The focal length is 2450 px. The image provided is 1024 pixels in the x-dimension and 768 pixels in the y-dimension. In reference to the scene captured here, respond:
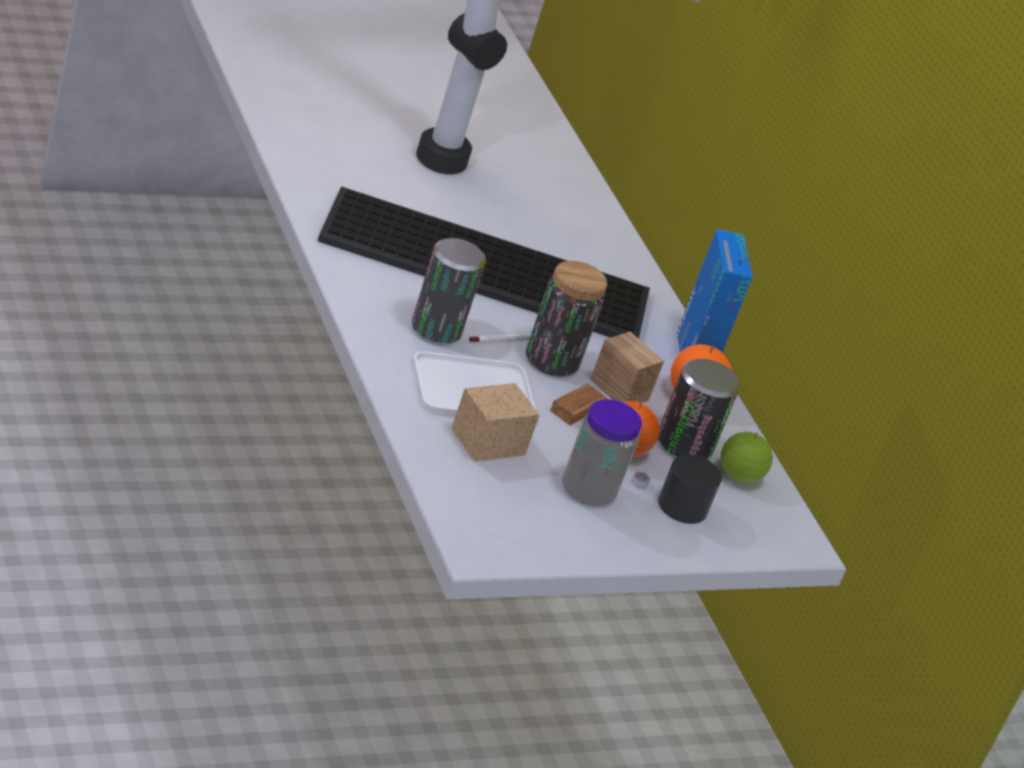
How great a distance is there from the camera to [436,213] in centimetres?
330.2

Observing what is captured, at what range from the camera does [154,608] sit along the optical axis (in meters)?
3.559

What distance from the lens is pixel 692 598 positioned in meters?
3.917

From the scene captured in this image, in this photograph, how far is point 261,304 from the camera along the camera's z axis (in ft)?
13.896

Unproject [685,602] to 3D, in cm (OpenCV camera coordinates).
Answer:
(27.6, 34.8, 390.5)

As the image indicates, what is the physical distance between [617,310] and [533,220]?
227 mm

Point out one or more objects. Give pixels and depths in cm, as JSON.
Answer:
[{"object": "keyboard", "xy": [503, 270], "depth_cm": 320.3}]

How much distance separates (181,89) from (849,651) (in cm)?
159.0

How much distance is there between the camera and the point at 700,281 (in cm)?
316.1

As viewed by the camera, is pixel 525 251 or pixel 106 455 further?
pixel 106 455

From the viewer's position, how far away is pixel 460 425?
2906mm

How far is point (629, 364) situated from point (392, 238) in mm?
379

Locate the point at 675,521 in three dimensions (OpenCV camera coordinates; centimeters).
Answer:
(19.3, 16.3, 290.3)

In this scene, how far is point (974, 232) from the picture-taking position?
3.256 metres

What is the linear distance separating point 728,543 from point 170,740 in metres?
0.910

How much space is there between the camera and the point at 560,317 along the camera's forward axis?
9.900ft

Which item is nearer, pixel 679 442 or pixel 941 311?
pixel 679 442

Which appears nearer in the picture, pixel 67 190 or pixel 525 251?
pixel 525 251
